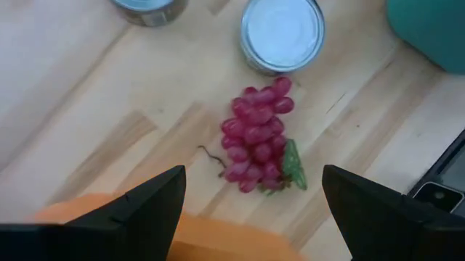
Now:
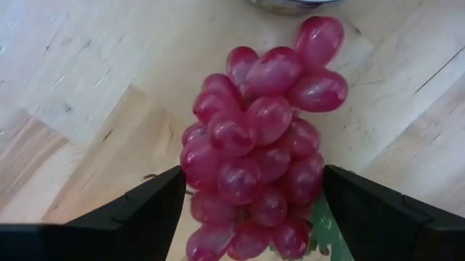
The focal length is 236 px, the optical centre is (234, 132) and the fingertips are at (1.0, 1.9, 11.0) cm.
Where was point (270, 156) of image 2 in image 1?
[264, 128]
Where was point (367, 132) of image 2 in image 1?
[307, 131]
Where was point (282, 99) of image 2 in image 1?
[268, 106]
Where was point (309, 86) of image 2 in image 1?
[279, 102]
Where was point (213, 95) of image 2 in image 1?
[242, 102]
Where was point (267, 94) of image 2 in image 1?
[262, 104]
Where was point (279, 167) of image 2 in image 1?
[267, 133]
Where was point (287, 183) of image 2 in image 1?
[270, 142]
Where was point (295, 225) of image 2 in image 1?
[274, 162]
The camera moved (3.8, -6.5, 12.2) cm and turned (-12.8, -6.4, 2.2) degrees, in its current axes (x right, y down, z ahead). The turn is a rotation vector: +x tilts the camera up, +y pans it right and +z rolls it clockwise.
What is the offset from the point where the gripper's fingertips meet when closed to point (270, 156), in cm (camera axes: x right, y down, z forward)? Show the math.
Same point in image 1: (264, 128)
Lens distortion: small
With the camera's turn undone = (264, 128) rotated by (12.8, 6.4, -2.2) degrees = (292, 72)
Disparity in y = 72 - 156 = -84 px
Pixels from centre = 72 - 132 = -60 px
Depth = (focal length × move down - pixels from centre × move ahead) / disparity = (236 × (-6.5) - (-60) × 12.2) / (-84) = (-1534 - (-732)) / (-84) = -802 / (-84) = 9.5 cm
Right of the camera = (x - centre x) × depth / focal length = (270 - 234) × 9.5 / 236 = 1.4 cm
Down from the camera = (y - centre y) × depth / focal length = (156 - 132) × 9.5 / 236 = 1.0 cm
From the fingertips = (right, down, depth) - fingertips = (1.4, 1.0, 9.5) - (1.0, 1.9, 11.0) = (0.4, -0.9, -1.5) cm
Between the fingers? maybe
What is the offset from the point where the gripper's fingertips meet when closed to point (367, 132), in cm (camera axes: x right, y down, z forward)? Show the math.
Same point in image 1: (307, 131)
Lens distortion: small
With the camera's turn undone = (307, 131) rotated by (12.8, 6.4, -2.2) degrees = (339, 72)
Disparity in y = 72 - 132 = -60 px
Pixels from centre = 72 - 132 = -60 px
Depth = (focal length × move down - pixels from centre × move ahead) / disparity = (236 × (-6.5) - (-60) × 12.2) / (-60) = (-1534 - (-732)) / (-60) = -802 / (-60) = 13.4 cm
Right of the camera = (x - centre x) × depth / focal length = (367 - 234) × 13.4 / 236 = 7.6 cm
Down from the camera = (y - centre y) × depth / focal length = (132 - 132) × 13.4 / 236 = 0.0 cm
From the fingertips = (right, down, depth) - fingertips = (7.6, 0.0, 13.4) - (1.0, 1.9, 11.0) = (6.6, -1.9, 2.4) cm
Between the fingers? no
